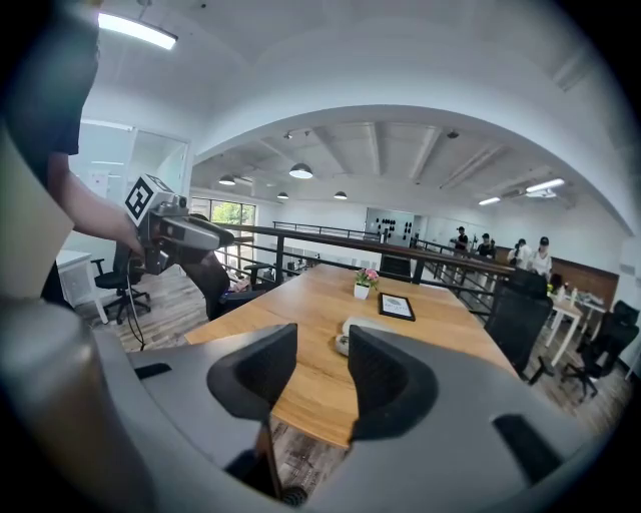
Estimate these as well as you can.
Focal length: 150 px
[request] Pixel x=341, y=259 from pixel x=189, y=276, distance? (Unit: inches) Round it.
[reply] 239in
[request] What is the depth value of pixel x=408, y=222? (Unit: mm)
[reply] 6041mm
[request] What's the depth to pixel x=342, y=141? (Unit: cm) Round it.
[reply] 382cm
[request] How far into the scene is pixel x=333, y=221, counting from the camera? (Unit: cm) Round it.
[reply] 673cm
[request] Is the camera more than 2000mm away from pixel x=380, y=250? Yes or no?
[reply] No
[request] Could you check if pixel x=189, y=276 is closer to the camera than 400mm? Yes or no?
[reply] No
